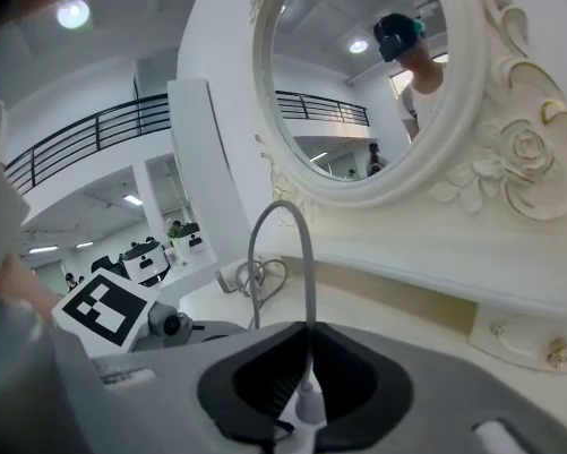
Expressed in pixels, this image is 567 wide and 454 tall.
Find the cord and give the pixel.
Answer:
[307, 274]

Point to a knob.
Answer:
(560, 353)

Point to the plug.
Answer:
(310, 403)

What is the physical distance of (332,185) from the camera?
338 mm

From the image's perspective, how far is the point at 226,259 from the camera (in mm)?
993

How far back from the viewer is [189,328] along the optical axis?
147mm

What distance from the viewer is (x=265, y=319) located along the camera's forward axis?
11.98 inches

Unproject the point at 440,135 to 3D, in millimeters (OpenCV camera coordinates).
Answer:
(184, -115, 140)

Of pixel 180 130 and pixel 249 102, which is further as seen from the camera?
pixel 180 130

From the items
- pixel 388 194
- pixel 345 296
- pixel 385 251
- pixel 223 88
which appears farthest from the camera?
pixel 223 88

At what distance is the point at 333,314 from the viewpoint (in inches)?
9.95

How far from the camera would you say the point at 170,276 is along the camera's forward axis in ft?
3.235

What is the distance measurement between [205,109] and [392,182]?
1.182m

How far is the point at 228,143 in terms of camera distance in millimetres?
896

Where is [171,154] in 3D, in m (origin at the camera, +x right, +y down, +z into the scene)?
(-2.056, -1.304, 2.791)

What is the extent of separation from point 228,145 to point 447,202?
1.008 m

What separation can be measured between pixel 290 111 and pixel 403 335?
4574 mm

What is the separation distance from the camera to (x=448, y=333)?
0.405 feet

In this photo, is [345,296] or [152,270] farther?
[152,270]

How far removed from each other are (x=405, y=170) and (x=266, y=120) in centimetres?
39.4
